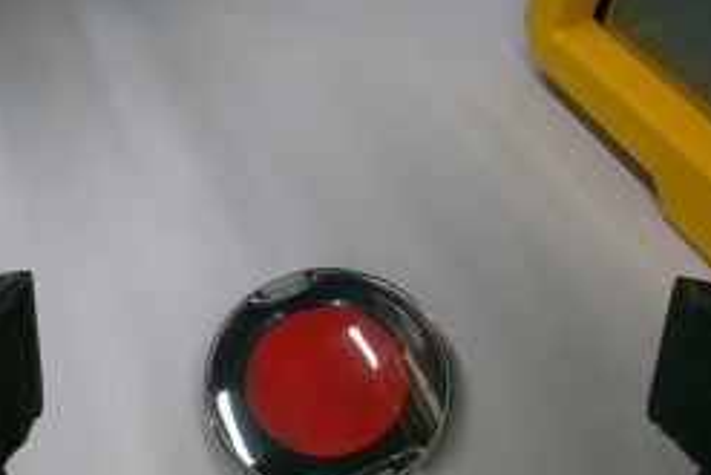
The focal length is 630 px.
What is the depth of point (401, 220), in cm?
19.2
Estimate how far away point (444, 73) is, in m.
0.230
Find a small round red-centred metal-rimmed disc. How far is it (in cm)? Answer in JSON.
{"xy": [326, 381], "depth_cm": 15.6}
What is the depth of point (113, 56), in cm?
25.2
